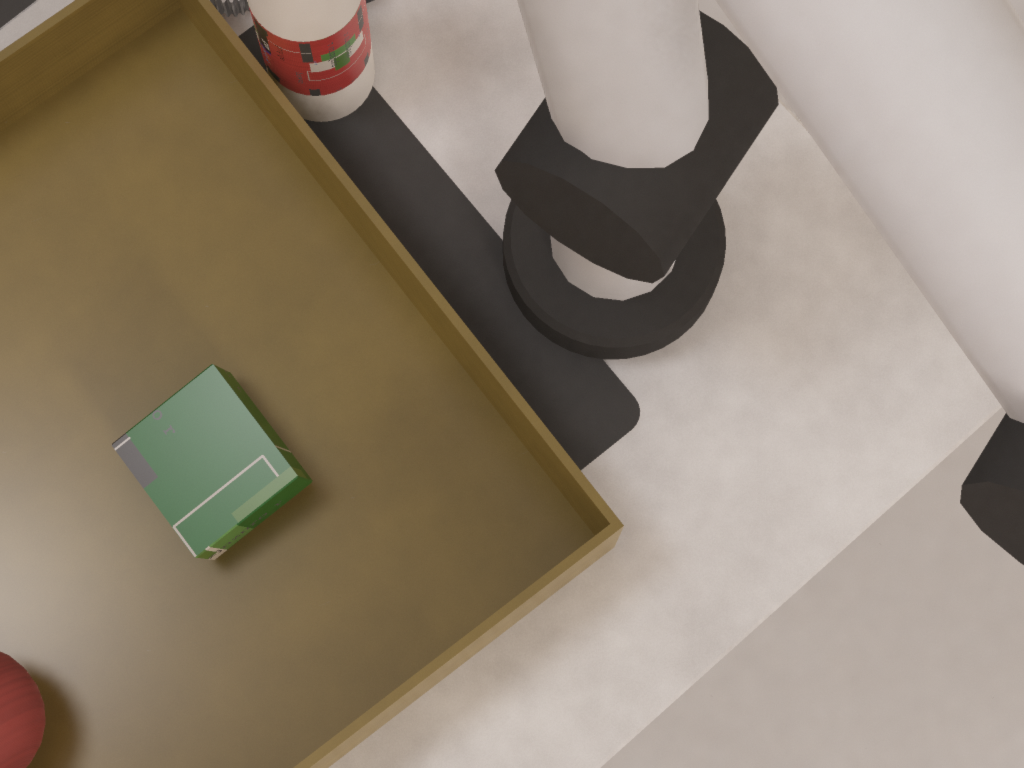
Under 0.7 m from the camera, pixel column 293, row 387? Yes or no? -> No.
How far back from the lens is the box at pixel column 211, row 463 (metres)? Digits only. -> 1.028
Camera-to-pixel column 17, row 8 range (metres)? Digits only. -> 1.708
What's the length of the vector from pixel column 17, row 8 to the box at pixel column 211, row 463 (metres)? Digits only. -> 0.819
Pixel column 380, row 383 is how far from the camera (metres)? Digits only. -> 1.081
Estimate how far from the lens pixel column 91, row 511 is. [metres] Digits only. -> 1.063
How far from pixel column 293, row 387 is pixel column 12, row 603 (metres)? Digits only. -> 0.188
